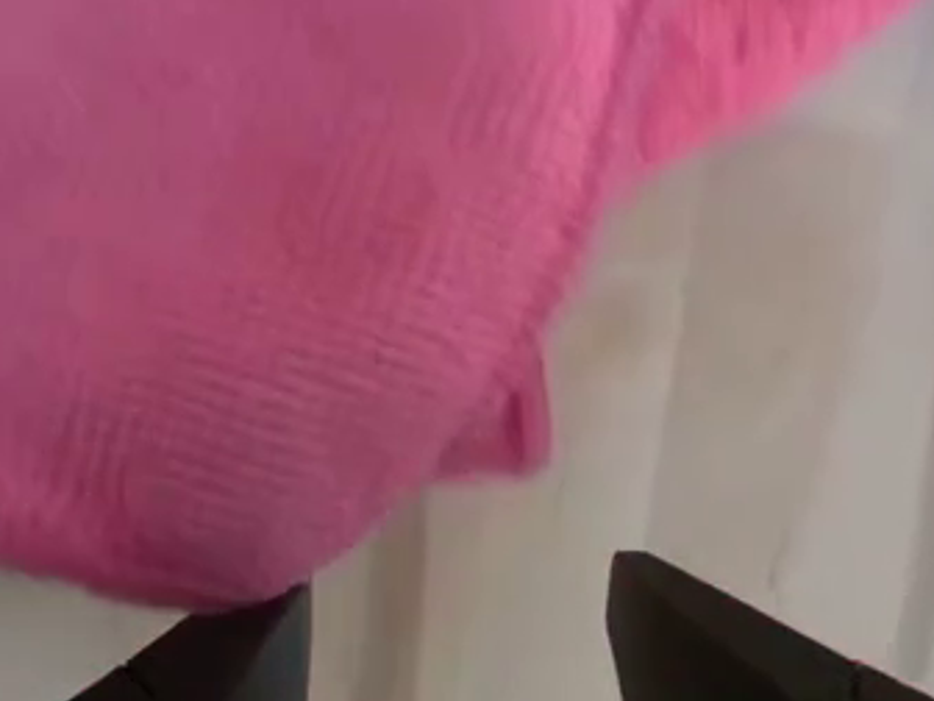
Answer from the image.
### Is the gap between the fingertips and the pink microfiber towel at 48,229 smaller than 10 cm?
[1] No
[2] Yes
[2]

